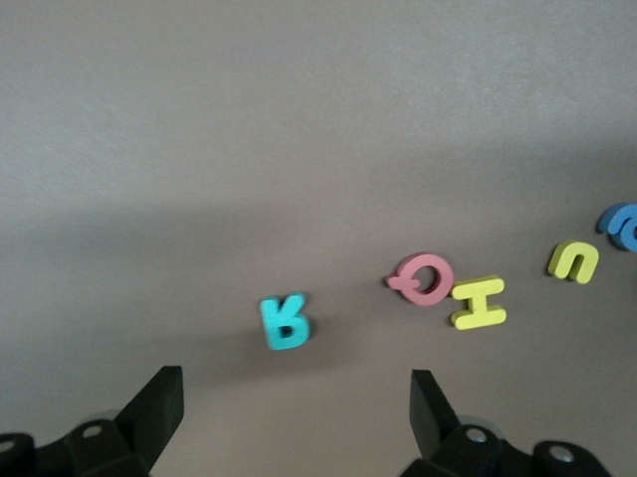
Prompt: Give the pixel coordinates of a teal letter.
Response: (x=286, y=321)

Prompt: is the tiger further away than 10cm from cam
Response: No tiger in view.

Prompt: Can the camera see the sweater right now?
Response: No.

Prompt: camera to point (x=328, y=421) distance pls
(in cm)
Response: 26.0

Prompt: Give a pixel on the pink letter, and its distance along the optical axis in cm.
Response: (x=422, y=279), 23.8cm

